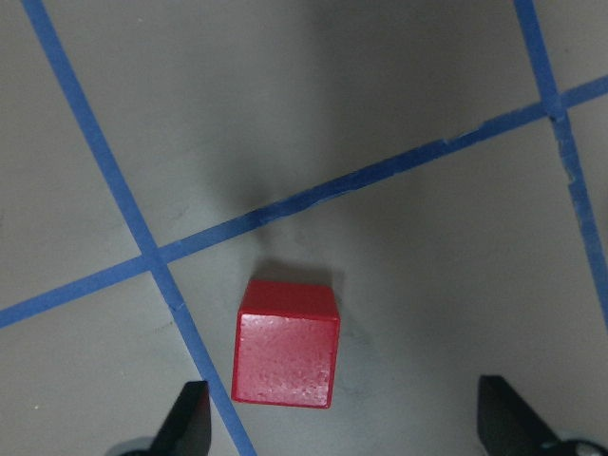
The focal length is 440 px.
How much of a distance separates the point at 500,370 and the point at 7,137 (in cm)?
30.7

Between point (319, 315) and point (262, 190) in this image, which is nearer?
point (319, 315)

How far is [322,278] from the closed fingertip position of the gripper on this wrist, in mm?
96

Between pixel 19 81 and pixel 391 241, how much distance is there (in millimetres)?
214

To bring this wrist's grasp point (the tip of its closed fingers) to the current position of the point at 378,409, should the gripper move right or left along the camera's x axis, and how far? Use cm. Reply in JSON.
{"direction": "right", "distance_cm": 3.2}

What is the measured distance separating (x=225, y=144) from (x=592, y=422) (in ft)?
0.922

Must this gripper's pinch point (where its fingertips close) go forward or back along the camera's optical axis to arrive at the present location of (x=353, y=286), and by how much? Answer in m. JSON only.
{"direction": "forward", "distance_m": 0.092}

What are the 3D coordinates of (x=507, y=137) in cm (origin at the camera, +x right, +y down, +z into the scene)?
(10.9, -5.0, 23.9)

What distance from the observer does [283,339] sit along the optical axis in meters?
0.209

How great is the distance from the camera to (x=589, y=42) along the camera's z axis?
0.758 feet

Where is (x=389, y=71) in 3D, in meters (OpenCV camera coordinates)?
(0.044, -0.083, 0.230)

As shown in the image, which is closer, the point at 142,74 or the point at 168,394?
the point at 142,74

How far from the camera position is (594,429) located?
277 millimetres

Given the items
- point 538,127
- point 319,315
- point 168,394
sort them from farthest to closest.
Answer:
1. point 168,394
2. point 538,127
3. point 319,315

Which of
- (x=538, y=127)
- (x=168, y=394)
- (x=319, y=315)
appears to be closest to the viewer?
(x=319, y=315)

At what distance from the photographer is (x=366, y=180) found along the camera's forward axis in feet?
0.790

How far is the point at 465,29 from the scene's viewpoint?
227 mm

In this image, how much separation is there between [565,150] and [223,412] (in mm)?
248

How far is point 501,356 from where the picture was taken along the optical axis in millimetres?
264

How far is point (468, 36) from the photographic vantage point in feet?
0.749

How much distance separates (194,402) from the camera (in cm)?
12.9

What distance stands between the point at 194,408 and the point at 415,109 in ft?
0.595

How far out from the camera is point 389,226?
246 millimetres

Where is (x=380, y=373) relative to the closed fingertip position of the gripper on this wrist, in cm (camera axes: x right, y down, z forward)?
(3.2, 2.9, 10.4)

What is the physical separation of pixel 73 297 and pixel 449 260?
0.703 feet

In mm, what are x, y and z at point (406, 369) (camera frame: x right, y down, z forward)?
(60, 83, 264)
